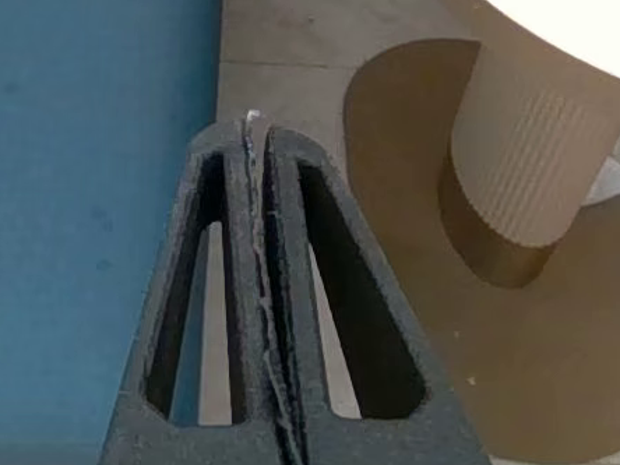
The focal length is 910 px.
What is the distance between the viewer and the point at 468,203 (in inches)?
44.95

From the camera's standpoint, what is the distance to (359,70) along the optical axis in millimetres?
1412

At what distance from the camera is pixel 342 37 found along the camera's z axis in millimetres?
1458

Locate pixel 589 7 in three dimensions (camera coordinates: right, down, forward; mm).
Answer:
(117, -96, 405)

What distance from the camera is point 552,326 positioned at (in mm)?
1160

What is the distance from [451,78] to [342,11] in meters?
0.222

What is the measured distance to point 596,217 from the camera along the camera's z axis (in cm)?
127.2

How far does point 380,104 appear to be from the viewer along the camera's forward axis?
1362 mm

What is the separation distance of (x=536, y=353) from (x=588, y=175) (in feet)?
0.756

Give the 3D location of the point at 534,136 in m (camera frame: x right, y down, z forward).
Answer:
(0.228, -0.102, 0.991)

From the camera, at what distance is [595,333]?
116.2 centimetres

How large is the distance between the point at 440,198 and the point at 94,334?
0.728m

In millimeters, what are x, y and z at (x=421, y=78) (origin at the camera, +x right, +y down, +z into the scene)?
(161, -234, 1407)

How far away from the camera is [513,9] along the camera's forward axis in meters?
0.390

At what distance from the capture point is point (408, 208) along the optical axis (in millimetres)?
1245

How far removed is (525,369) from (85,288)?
2.146ft
